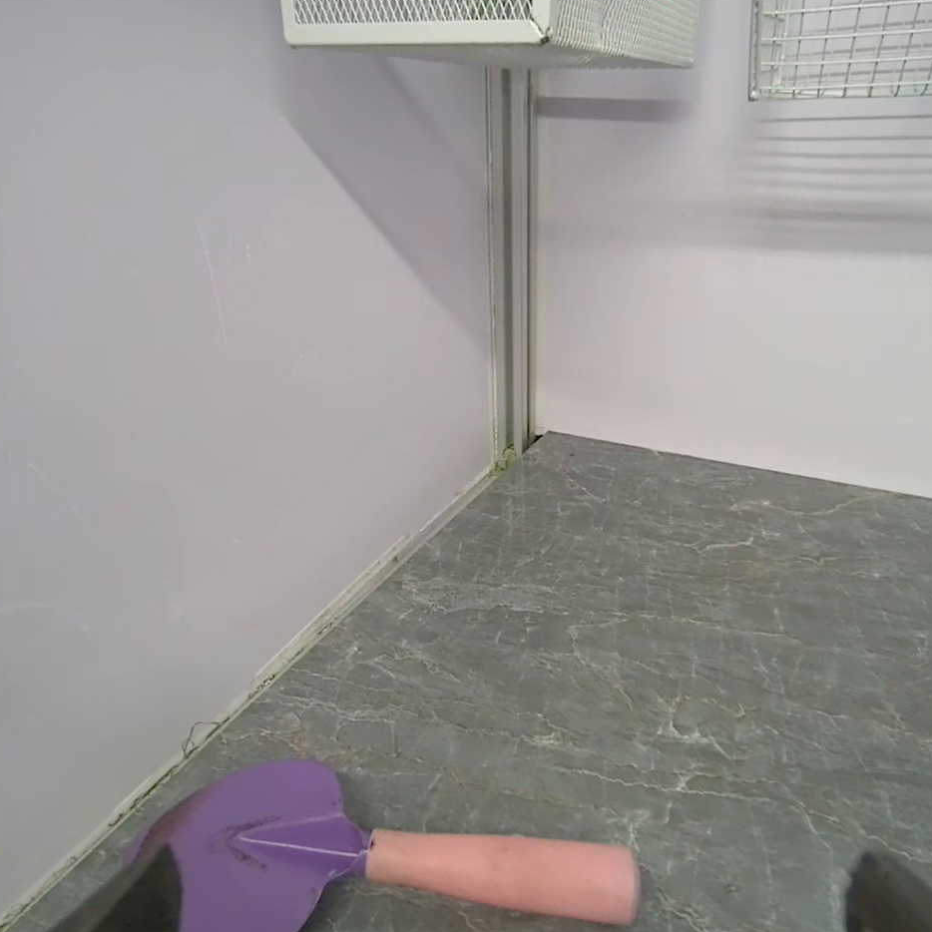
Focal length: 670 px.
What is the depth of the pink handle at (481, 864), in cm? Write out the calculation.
Actual size ≈ 10.0 cm
Endpoints: (370, 848), (639, 888)
Size in the image = √((639 - 370)² + (888 - 848)²) = 272 px
Distance from the camera = focal length × actual size / size in the image = 670 × 10.0 / 272 = 24.6 cm
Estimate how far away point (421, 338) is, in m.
0.541
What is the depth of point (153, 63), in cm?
31.1
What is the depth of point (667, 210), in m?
0.560
